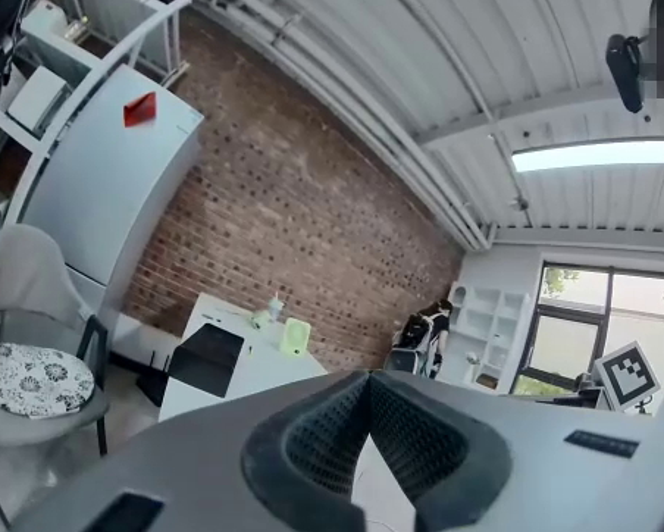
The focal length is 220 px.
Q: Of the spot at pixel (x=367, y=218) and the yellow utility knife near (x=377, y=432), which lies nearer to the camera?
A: There isn't a yellow utility knife in this view.
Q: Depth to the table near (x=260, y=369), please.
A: 0.72 metres
